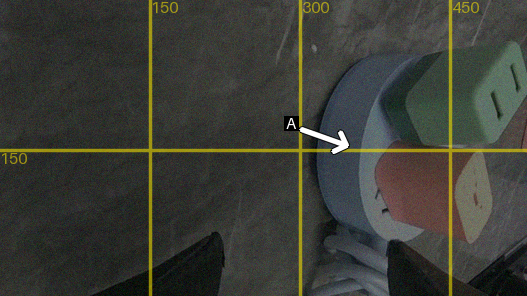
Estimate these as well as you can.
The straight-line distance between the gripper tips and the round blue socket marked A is 0.06 m.
